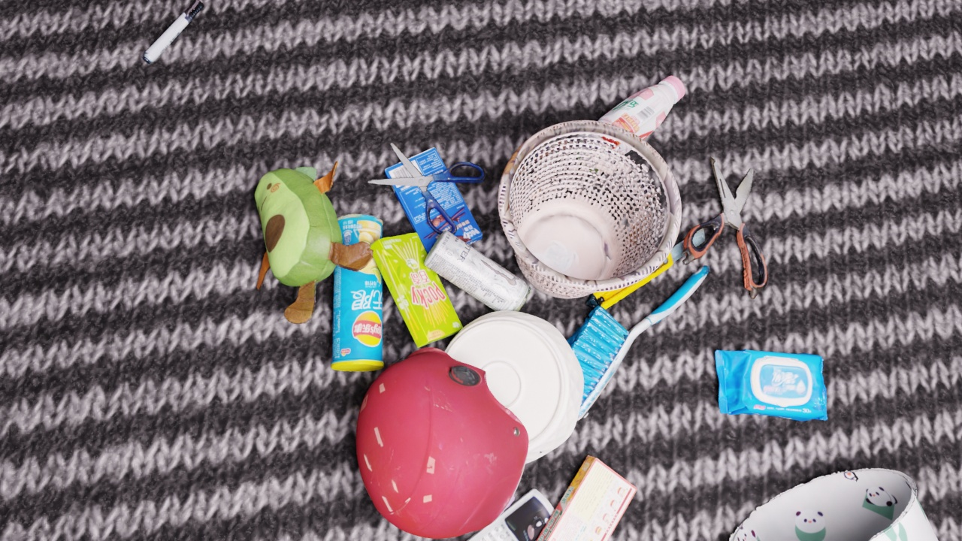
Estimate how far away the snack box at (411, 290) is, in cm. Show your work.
Opposite edges: (390, 236), (441, 339)
True span across the line of sight: about 16.0 cm
Span in pixels = sqrt((441 - 390)^2 + (339 - 236)^2) = 115 px
Focal length: about 690 px
Distance = focal length * true span / span in pixels = 690 * 16.0 / 115 = 96.0 cm
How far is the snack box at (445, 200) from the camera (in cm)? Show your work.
Opposite edges: (429, 148), (428, 250)
True span across the line of sight: about 15.1 cm
Span in pixels = sqrt((429 - 428)^2 + (250 - 148)^2) = 102 px
Distance = focal length * true span / span in pixels = 690 * 15.1 / 102 = 102.1 cm
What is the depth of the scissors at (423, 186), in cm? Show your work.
Opposite edges: (369, 180), (458, 226)
True span across the line of sight: about 14.5 cm
Span in pixels = sqrt((458 - 369)^2 + (226 - 180)^2) = 100 px
Distance = focal length * true span / span in pixels = 690 * 14.5 / 100 = 100.0 cm
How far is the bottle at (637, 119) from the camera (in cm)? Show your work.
Opposite edges: (602, 140), (681, 80)
True span across the line of sight: about 15.1 cm
Span in pixels = sqrt((681 - 602)^2 + (140 - 80)^2) = 99 px
Distance = focal length * true span / span in pixels = 690 * 15.1 / 99 = 105.2 cm
